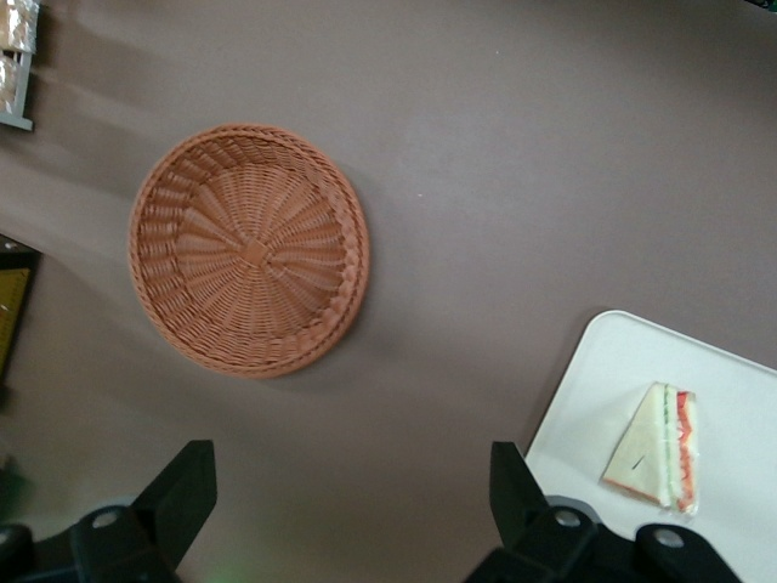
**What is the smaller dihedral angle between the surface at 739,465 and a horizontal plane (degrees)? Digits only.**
0

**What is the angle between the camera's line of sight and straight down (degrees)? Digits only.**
9

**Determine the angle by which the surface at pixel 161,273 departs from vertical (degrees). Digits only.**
36

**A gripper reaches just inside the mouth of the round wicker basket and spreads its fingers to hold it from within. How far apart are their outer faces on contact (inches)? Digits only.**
10.8

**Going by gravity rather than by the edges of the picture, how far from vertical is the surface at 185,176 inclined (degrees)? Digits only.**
34

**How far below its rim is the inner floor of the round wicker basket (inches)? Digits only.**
1.7

